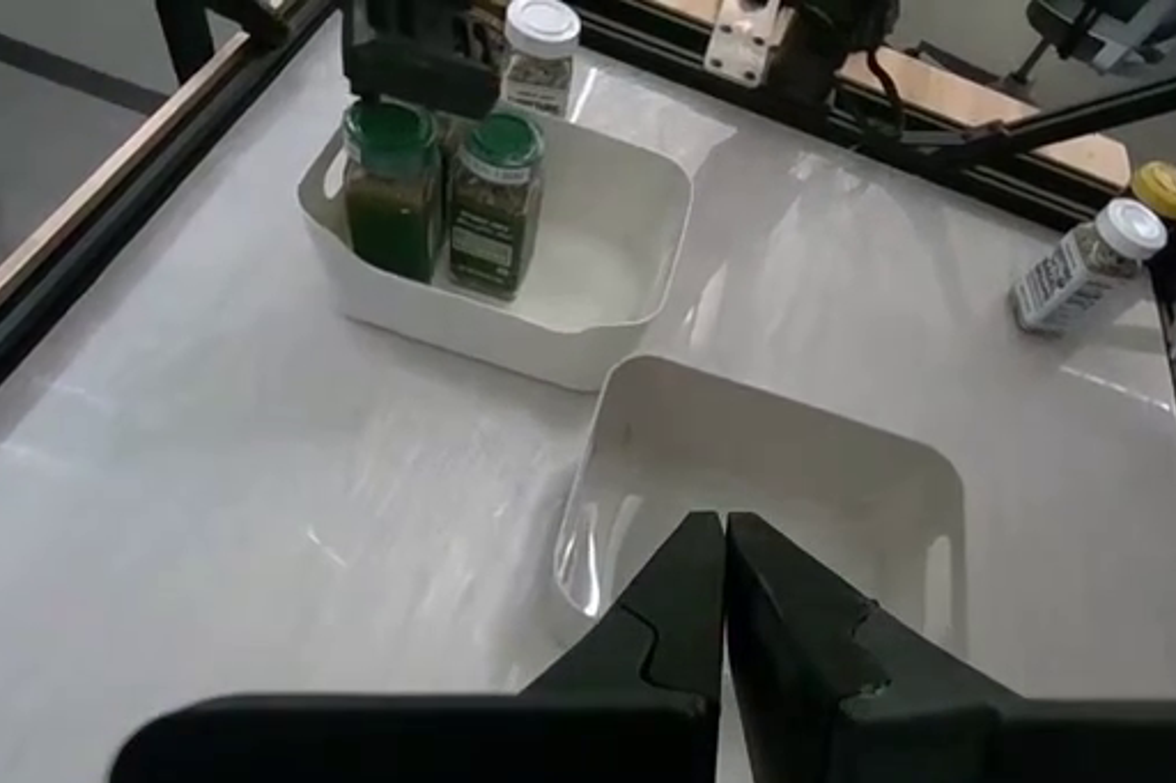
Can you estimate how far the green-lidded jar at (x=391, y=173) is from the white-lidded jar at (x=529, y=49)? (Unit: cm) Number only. 14.0
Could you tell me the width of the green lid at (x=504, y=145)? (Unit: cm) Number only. 3.4
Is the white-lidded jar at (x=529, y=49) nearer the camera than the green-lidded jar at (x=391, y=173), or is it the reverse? green-lidded jar
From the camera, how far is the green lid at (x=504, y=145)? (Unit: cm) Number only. 37.5
